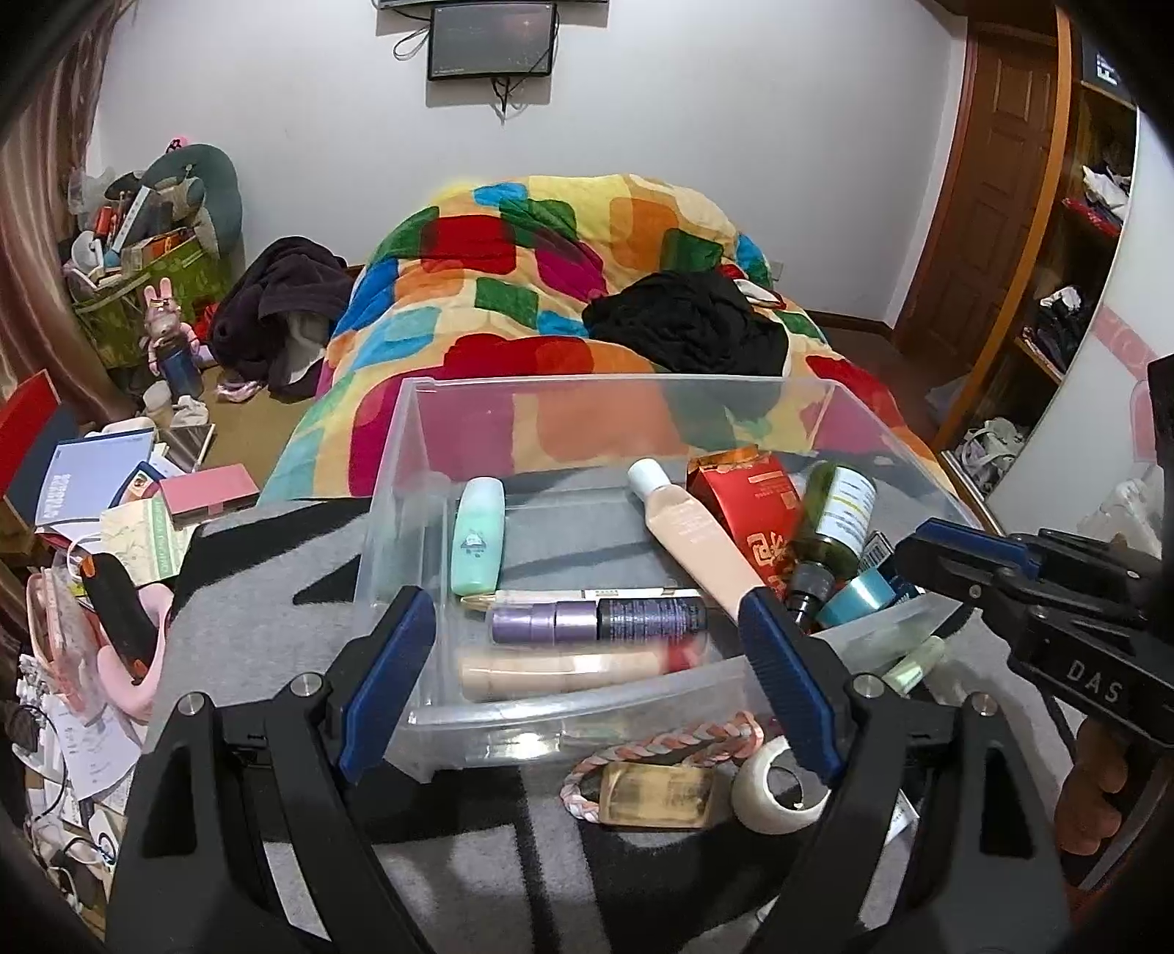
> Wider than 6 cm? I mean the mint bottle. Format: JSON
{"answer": false}
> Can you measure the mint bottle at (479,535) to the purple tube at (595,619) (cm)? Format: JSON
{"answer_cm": 7.3}
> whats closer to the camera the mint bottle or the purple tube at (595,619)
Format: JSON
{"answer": "purple tube"}
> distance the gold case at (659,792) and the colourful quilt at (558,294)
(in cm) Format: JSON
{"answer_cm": 69.2}
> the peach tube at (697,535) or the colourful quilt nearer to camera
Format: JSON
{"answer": "peach tube"}
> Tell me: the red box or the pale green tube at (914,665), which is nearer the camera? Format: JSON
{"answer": "pale green tube"}
